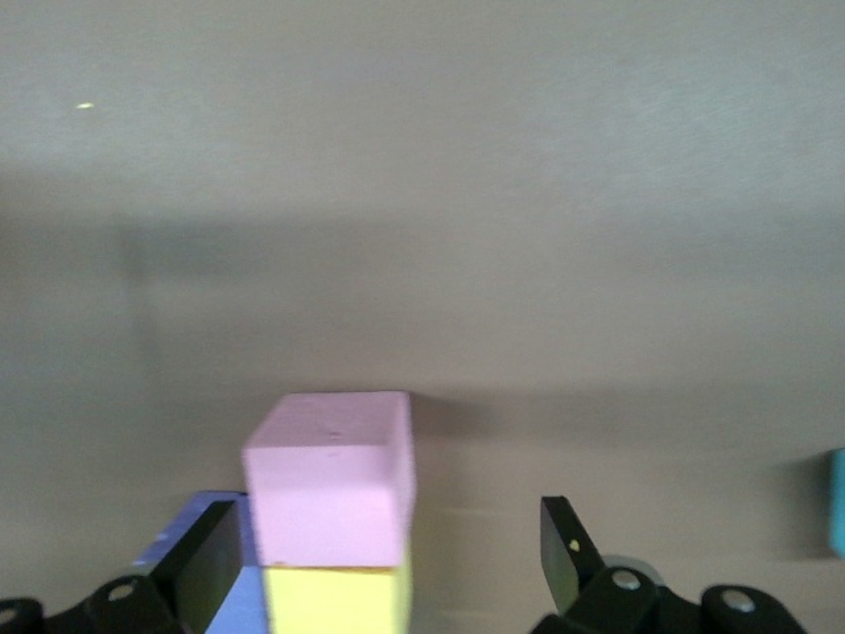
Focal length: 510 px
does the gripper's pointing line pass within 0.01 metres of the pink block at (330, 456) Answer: no
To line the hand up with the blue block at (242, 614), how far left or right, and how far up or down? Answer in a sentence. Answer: Getting the TCP in line with the blue block at (242, 614) takes 0.074 metres to the left and 0.086 metres down.
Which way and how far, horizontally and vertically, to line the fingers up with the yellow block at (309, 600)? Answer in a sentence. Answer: The horizontal and vertical correction to target the yellow block at (309, 600) is 0.039 metres to the left and 0.067 metres down.
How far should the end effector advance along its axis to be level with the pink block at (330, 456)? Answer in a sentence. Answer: The approach-axis offset between the TCP and the pink block at (330, 456) is 0.043 metres.
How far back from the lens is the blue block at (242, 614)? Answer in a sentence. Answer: Relative to the camera, the blue block at (242, 614) sits at a depth of 0.237 metres.
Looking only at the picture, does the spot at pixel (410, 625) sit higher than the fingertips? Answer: No.
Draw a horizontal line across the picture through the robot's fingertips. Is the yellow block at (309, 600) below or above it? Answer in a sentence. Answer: The yellow block at (309, 600) appears below the robot's fingertips in the picture.
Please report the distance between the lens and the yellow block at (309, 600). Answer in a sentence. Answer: Along the camera's viewing axis, the yellow block at (309, 600) is 0.218 metres out.
